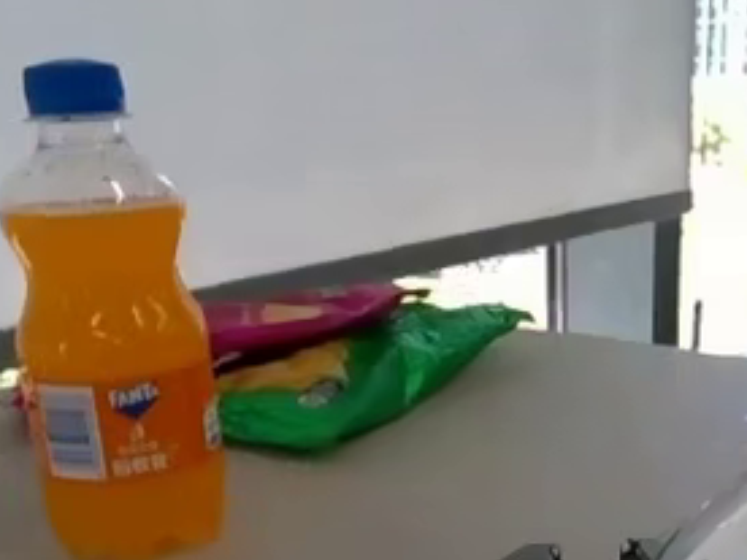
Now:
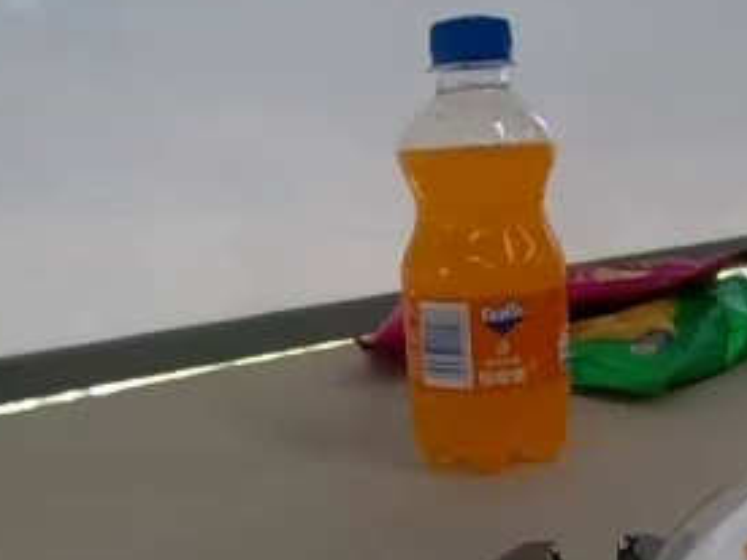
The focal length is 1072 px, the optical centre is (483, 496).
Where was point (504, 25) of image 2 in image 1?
[113, 71]
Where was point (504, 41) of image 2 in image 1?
[114, 90]
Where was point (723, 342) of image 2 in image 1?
[400, 384]
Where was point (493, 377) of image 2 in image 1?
[129, 465]
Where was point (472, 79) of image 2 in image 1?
[78, 133]
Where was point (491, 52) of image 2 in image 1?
[98, 103]
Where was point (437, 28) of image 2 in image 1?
[31, 73]
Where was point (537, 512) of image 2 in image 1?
out of view
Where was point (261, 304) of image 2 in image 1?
out of view
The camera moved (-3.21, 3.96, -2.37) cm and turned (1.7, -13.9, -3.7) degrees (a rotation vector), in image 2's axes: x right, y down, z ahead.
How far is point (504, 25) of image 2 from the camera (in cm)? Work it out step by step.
Same point in image 1: (113, 71)
Lens distortion: too large to triangulate
Depth ≈ 37.9 cm
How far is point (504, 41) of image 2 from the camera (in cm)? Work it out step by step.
Same point in image 1: (114, 90)
Lens distortion: too large to triangulate
Depth ≈ 37.9 cm
